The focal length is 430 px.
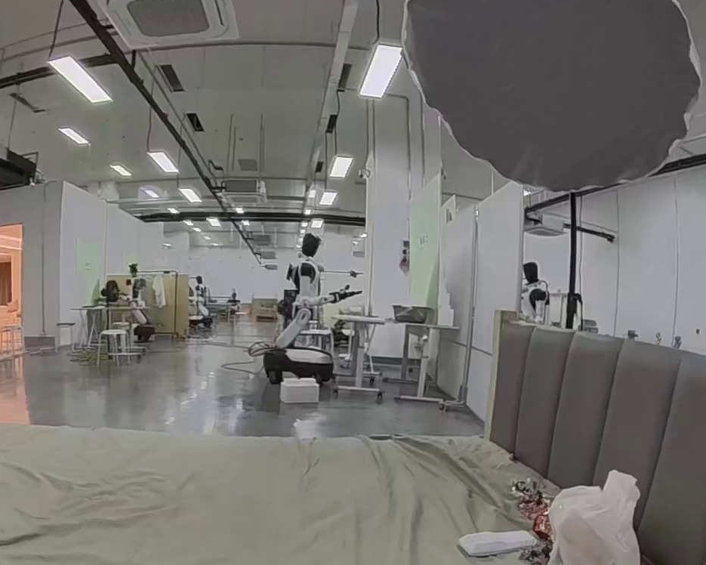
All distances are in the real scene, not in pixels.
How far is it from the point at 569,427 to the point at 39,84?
8.21 metres

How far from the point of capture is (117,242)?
7.11 m

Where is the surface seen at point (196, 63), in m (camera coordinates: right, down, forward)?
(-2.406, -3.961, 6.688)

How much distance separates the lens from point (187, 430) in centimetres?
259.9

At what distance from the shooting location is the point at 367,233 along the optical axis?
635.8 cm

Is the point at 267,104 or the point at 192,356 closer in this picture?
the point at 192,356

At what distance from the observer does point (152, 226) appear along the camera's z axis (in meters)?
7.28

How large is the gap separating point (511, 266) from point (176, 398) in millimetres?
2891

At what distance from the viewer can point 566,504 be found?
0.56m

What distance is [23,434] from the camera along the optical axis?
0.87m

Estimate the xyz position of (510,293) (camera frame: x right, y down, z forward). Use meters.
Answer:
(1.076, 0.030, 2.870)

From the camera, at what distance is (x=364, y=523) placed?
65.5 cm

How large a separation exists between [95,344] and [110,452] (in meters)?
5.70

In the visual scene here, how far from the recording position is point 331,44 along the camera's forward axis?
6444 mm

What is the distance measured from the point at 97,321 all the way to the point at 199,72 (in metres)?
4.69

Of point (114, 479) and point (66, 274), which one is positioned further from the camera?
point (66, 274)

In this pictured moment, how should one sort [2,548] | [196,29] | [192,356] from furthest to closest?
[192,356] > [196,29] > [2,548]

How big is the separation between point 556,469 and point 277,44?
7173 mm

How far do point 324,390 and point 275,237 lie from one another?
13.565 ft

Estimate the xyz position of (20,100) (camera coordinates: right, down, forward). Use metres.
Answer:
(-5.442, -3.718, 5.780)

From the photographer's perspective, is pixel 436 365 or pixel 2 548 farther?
pixel 436 365

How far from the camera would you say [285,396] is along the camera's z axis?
3.53 meters

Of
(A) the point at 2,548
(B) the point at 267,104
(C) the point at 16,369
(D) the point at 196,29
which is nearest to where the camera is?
(A) the point at 2,548
